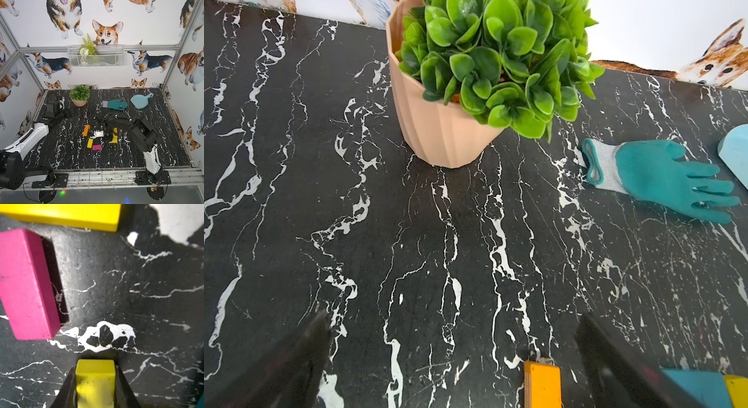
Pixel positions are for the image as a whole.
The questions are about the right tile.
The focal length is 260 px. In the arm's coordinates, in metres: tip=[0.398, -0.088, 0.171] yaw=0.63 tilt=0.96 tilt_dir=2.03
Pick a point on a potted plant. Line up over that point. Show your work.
Potted plant: at (474, 78)
Going straight down, the gripper lands at: (418, 325)
Gap right in the picture ≈ 0.015 m
Gap up in the picture ≈ 0.135 m
Picture right, in the arm's axes = (cos(yaw), sin(yaw)) = (cos(0.63), sin(0.63)) = (0.808, 0.589)
Picture up, in the arm's axes = (-sin(yaw), cos(yaw)) = (-0.589, 0.808)
Move = gap right × picture right + gap up × picture up = 0.015 × (0.808, 0.589) + 0.135 × (-0.589, 0.808) = (-0.067, 0.118) m
New position = tip + move = (0.398, -0.088) + (-0.067, 0.118) = (0.331, 0.030) m
Distance to move = √((-0.067)² + 0.118²) = 0.136 m
Lined up before moving (within 0.02 m)? 0.136 ≥ 0.02, so no
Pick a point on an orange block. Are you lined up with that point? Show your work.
Orange block: at (542, 389)
Going straight down, the gripper lands at: (418, 325)
Gap right in the picture ≈ 0.108 m
Gap up in the picture ≈ -0.047 m
Picture right, in the arm's axes = (cos(yaw), sin(yaw)) = (cos(0.63), sin(0.63)) = (0.808, 0.589)
Picture up, in the arm's axes = (-sin(yaw), cos(yaw)) = (-0.589, 0.808)
Move = gap right × picture right + gap up × picture up = 0.108 × (0.808, 0.589) + (-0.047) × (-0.589, 0.808) = (0.115, 0.026) m
New position = tip + move = (0.398, -0.088) + (0.115, 0.026) = (0.513, -0.062) m
Distance to move = √(0.115² + 0.026²) = 0.118 m
Lined up (within 0.02 m)? 0.118 ≥ 0.02, so no
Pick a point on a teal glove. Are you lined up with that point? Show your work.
Teal glove: at (661, 177)
Going straight down, the gripper lands at: (418, 325)
Gap right in the picture ≈ 0.303 m
Gap up in the picture ≈ 0.158 m
Picture right, in the arm's axes = (cos(yaw), sin(yaw)) = (cos(0.63), sin(0.63)) = (0.808, 0.589)
Picture up, in the arm's axes = (-sin(yaw), cos(yaw)) = (-0.589, 0.808)
Move = gap right × picture right + gap up × picture up = 0.303 × (0.808, 0.589) + 0.158 × (-0.589, 0.808) = (0.152, 0.306) m
New position = tip + move = (0.398, -0.088) + (0.152, 0.306) = (0.550, 0.218) m
Distance to move = √(0.152² + 0.306²) = 0.342 m
Lined up (within 0.02 m)? 0.342 ≥ 0.02, so no
